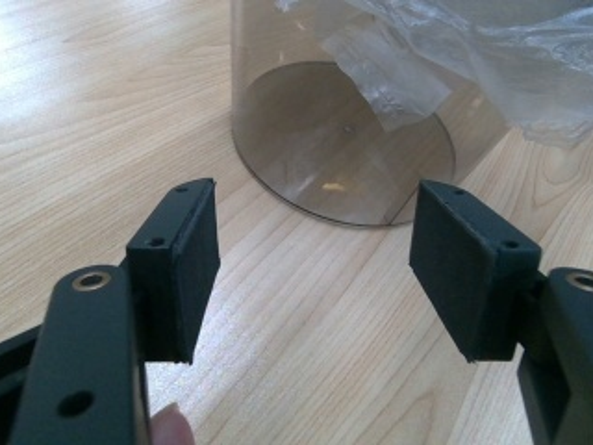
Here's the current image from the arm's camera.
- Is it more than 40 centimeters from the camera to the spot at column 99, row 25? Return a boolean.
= False
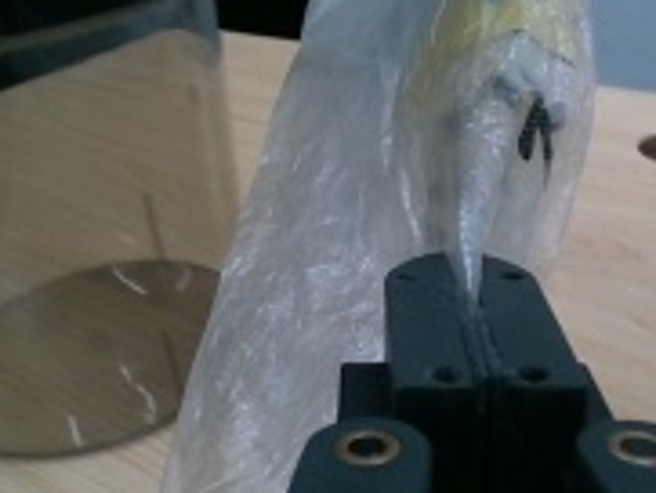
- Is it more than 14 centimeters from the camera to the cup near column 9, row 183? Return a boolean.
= True
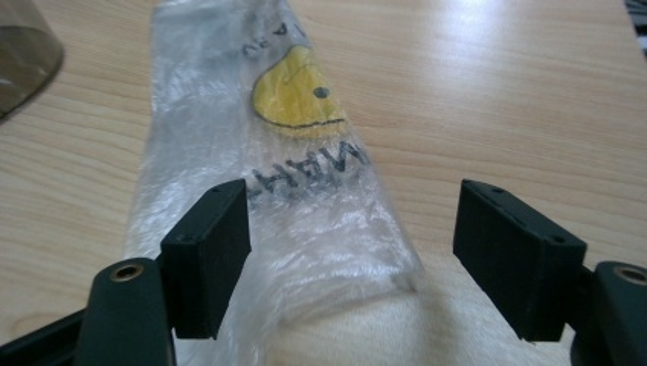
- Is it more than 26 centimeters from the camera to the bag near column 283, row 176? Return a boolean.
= False
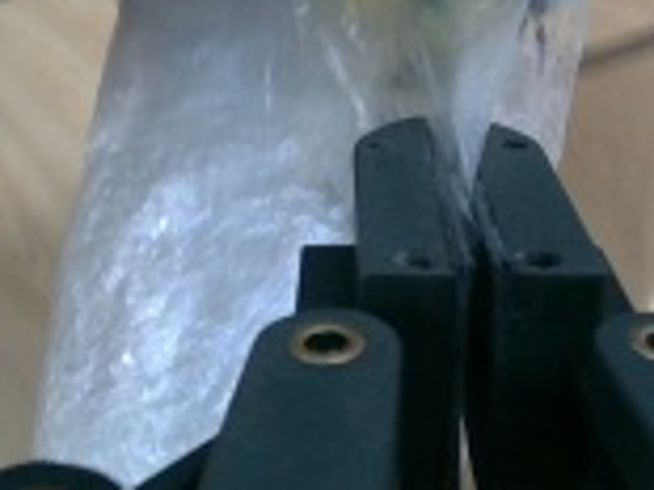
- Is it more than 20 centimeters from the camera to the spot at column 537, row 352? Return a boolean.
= False
